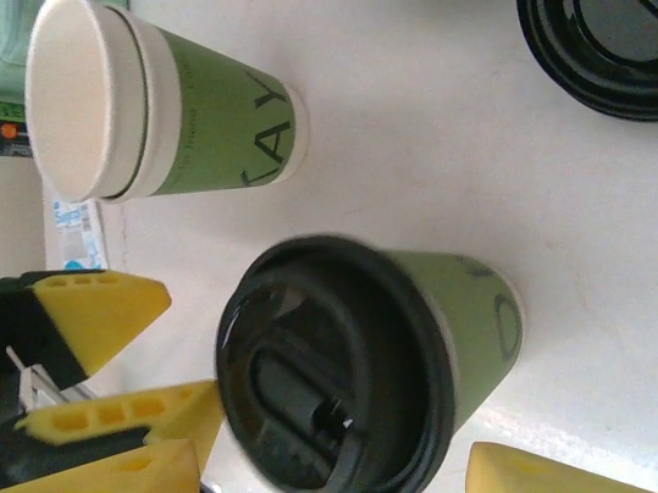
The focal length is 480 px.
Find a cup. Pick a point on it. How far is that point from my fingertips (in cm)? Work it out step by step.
Where the fingertips would meet: pixel (332, 464), depth ≈ 9.4 cm
Cup: pixel (359, 353), depth ≈ 12.2 cm
Ahead = object depth − fingertip depth = 12.2 − 9.4 = 2.8 cm
Right of the fingertips ≈ 0.7 cm
Down from the fingertips ≈ -1.8 cm
Straight-line distance = √(ahead² + right² + down²) = √(2.8² + 0.7² + (-1.8)²) = 3.4 cm
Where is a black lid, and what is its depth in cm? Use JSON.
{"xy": [634, 60], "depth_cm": 15.3}
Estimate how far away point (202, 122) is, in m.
0.22
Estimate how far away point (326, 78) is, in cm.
27.1
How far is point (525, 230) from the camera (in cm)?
21.0
